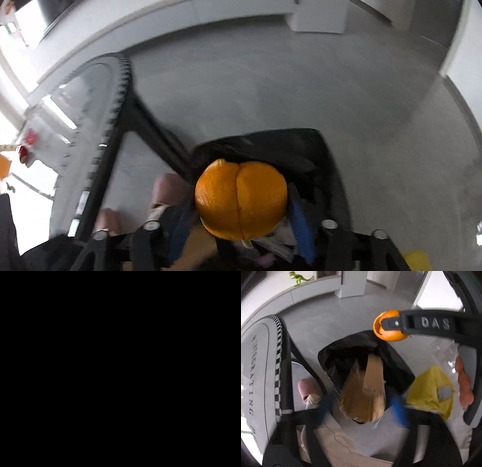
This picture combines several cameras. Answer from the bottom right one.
The camera depth at the black bin near (397, 367) is 17.4 inches.
Of the surface at (397, 377) and the surface at (357, 321), the lower depth value goes to the surface at (397, 377).
Going straight from the surface at (423, 358) to the black bin near (397, 367) covers 21.0 inches.
